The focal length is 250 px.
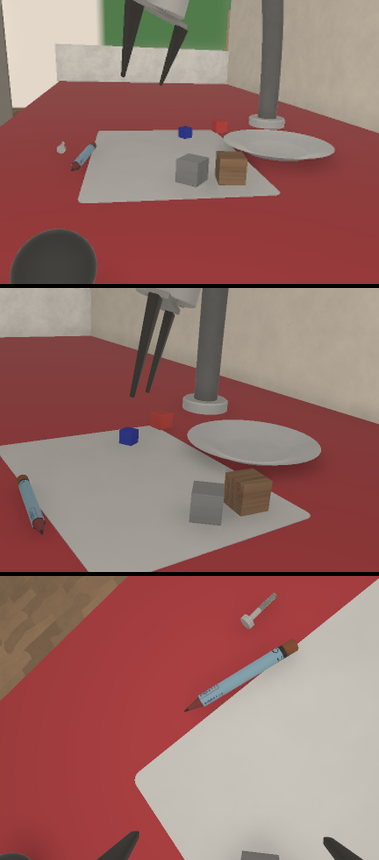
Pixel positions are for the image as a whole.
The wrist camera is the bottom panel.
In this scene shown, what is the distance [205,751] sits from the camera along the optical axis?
0.838 ft

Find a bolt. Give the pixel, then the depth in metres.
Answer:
[248,620], 0.247 metres

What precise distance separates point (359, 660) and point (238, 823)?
0.197 meters

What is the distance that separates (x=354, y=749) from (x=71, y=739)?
30.5 centimetres

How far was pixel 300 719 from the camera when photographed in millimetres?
233

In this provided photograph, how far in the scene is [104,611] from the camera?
0.312 metres

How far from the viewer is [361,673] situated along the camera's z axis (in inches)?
8.77

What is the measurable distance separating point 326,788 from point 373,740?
0.062 metres

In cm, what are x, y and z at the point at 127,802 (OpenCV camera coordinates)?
(-6.6, 9.2, 27.3)

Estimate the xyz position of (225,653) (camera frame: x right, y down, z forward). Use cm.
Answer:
(4.0, -7.0, 26.3)

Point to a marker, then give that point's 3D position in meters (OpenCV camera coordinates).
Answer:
(244, 675), at (0.056, -0.043, 0.241)

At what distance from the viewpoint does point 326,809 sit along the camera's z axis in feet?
0.714

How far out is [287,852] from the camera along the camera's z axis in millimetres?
222

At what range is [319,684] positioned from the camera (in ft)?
0.762

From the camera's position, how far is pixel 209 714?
0.260 m
